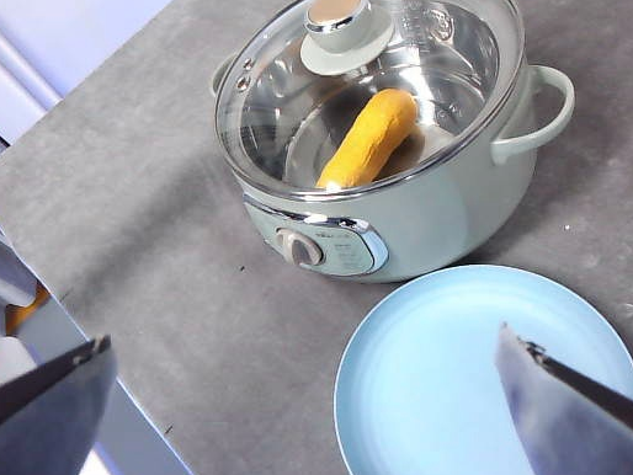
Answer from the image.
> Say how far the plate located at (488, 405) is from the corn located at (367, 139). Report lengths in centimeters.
22.0
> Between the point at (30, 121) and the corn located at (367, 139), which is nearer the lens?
corn located at (367, 139)
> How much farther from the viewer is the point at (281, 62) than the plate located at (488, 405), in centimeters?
11.1
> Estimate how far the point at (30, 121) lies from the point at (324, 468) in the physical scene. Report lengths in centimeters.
138.4
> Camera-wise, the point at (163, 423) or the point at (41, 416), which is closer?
point at (41, 416)
